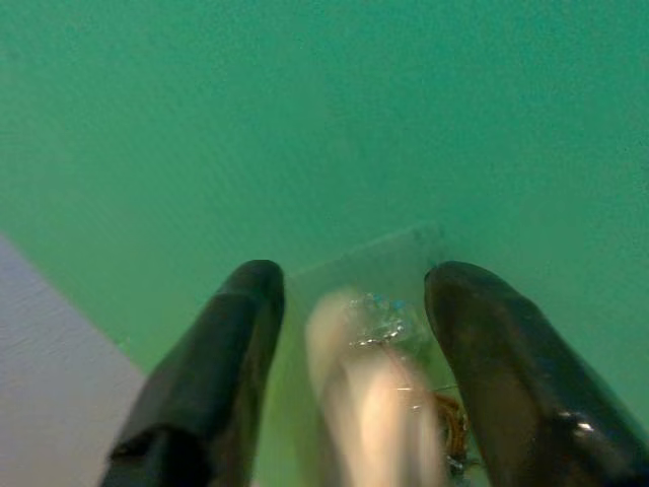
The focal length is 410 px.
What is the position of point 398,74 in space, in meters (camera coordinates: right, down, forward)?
(0.014, -0.033, 0.081)

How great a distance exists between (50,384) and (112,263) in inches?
3.97

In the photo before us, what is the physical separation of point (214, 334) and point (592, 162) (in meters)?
0.081

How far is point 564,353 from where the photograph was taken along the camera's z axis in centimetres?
6.3

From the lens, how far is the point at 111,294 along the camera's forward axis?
0.429ft

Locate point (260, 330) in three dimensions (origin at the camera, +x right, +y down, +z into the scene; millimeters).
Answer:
(-12, 16, 75)

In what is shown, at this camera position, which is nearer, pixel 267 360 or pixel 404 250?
pixel 267 360

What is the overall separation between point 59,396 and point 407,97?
0.648ft

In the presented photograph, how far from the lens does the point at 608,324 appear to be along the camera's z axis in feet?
0.333

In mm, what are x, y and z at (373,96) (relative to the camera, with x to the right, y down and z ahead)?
(9, -30, 84)

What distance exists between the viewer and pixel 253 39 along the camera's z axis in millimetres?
82

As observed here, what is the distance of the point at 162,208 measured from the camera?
0.108 m

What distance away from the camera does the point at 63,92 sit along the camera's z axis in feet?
0.313

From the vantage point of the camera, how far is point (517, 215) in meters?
0.091

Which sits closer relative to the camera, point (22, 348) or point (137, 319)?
point (137, 319)

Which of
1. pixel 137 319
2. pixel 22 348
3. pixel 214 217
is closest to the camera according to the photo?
pixel 214 217

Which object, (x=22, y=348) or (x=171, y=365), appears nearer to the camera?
(x=171, y=365)

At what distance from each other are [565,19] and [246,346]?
0.264 feet

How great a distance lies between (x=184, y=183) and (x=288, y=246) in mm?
30

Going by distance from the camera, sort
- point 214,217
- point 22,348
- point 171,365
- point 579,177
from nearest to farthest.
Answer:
point 171,365 < point 579,177 < point 214,217 < point 22,348

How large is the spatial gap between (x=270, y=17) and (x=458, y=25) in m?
0.036

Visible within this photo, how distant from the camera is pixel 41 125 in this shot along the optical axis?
0.332 ft

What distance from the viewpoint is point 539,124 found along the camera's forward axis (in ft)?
0.270
